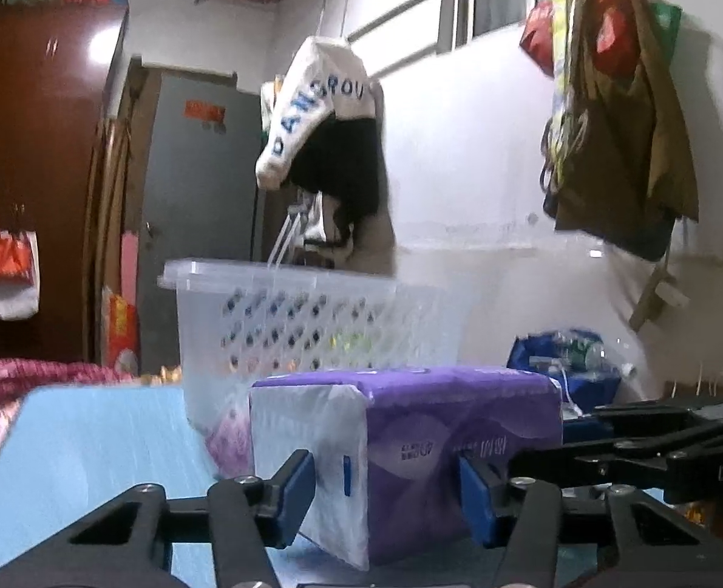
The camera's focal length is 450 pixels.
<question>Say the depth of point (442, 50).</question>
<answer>1.38 meters</answer>
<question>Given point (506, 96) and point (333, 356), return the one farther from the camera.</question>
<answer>Point (506, 96)</answer>
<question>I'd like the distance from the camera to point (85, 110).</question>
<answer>1.97 meters</answer>
